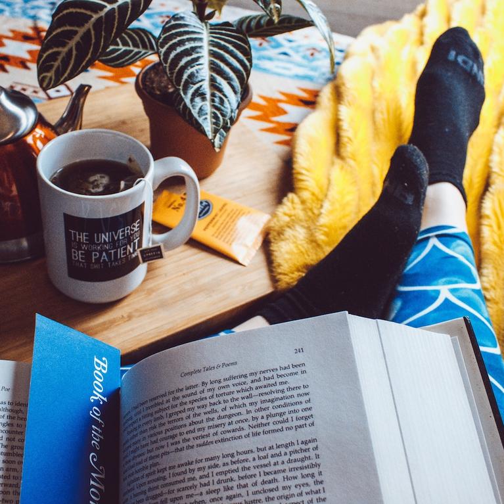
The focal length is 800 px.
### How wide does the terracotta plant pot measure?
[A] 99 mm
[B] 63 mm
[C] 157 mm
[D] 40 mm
A

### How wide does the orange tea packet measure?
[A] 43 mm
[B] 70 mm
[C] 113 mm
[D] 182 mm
A

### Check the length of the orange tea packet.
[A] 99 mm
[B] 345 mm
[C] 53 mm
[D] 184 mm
A

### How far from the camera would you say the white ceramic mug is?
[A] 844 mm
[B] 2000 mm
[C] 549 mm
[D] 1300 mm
C

